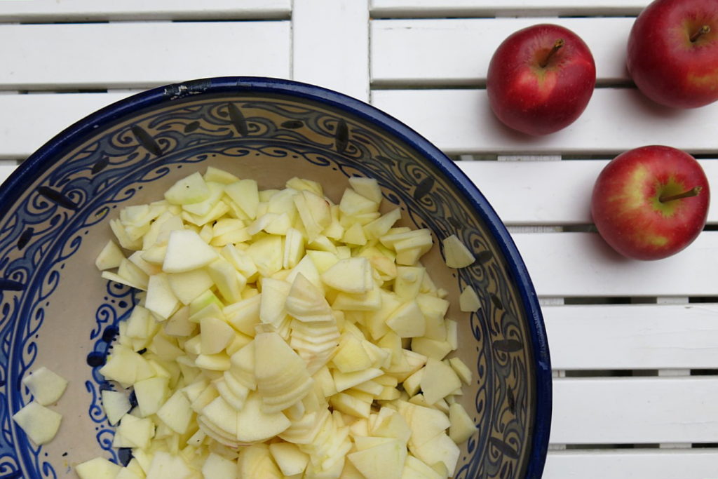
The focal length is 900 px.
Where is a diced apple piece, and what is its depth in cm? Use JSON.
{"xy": [259, 421], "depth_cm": 51.1}
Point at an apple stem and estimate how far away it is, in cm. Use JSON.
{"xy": [681, 196], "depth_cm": 54.4}
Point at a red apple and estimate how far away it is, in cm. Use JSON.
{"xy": [651, 203], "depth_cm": 55.6}
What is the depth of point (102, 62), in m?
0.589
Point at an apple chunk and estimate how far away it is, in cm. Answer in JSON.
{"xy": [38, 422], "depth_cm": 54.1}
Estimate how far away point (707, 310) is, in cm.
58.8
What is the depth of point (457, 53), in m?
0.588
